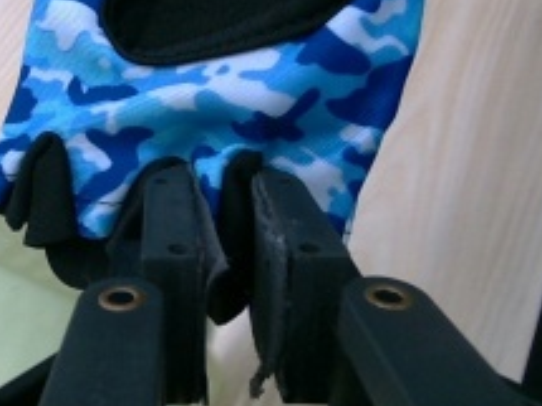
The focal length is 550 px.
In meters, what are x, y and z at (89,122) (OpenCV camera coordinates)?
(-0.033, -0.015, 0.095)

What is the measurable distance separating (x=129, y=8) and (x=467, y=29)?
227mm

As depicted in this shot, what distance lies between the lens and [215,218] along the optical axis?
92mm

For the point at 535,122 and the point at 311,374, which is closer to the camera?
the point at 311,374

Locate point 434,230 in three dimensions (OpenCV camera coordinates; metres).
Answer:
(0.064, 0.011, 0.236)

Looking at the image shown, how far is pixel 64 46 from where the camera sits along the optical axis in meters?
0.098

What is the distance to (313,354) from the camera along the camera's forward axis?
2.96 inches

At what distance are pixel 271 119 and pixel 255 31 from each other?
0.052 feet

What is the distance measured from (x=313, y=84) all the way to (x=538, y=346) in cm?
27.2

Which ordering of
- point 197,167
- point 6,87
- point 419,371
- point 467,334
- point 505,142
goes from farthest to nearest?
point 6,87 → point 505,142 → point 467,334 → point 197,167 → point 419,371

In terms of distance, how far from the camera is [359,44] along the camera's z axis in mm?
95

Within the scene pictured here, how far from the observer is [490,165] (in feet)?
0.812

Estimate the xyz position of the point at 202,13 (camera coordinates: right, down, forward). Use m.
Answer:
(-0.013, -0.036, 0.101)

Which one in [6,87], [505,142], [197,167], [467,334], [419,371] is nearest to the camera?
[419,371]

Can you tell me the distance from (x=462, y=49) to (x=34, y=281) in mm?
234

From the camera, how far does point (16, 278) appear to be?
245 mm

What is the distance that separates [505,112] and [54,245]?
0.220m

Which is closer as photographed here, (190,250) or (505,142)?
(190,250)

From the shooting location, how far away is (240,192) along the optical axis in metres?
0.092

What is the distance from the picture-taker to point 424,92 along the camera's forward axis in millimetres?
271

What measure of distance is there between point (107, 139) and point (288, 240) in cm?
4.2

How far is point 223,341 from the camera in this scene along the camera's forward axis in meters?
0.223
